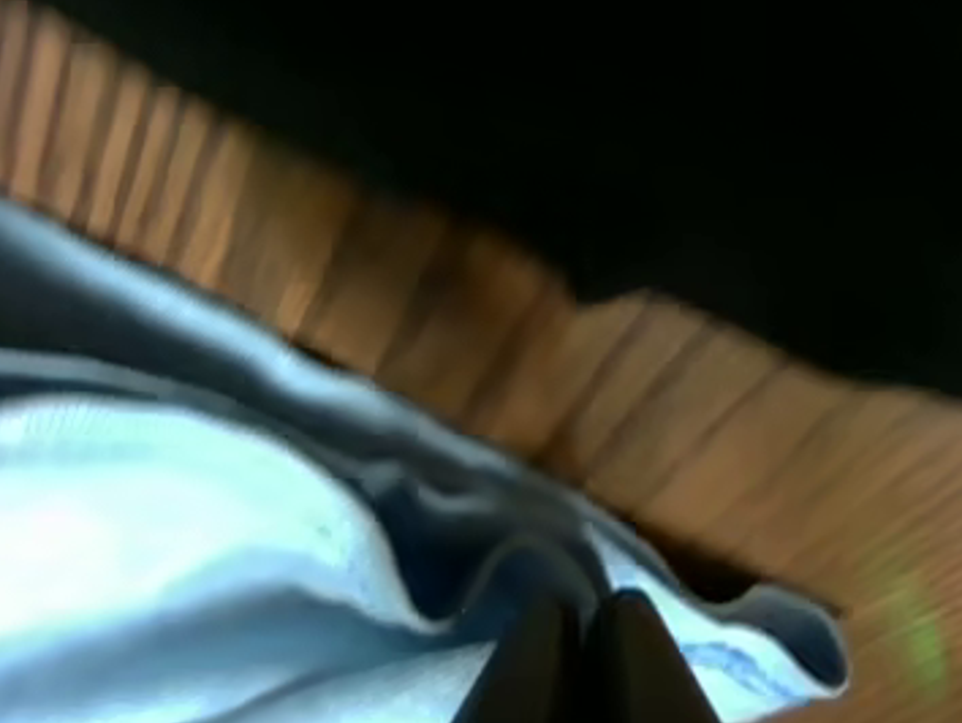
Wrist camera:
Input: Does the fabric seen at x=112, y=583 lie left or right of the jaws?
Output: left
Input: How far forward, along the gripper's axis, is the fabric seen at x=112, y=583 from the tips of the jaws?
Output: 1.9 cm
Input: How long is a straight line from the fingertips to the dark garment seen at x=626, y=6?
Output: 6.4 cm
